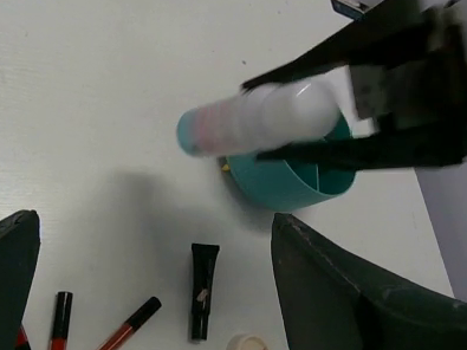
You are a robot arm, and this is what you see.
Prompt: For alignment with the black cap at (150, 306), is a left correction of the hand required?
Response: yes

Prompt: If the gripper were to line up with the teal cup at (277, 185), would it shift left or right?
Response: right

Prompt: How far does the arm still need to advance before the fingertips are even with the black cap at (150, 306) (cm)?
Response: 9.3

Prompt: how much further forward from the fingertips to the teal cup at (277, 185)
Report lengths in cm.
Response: 22.6

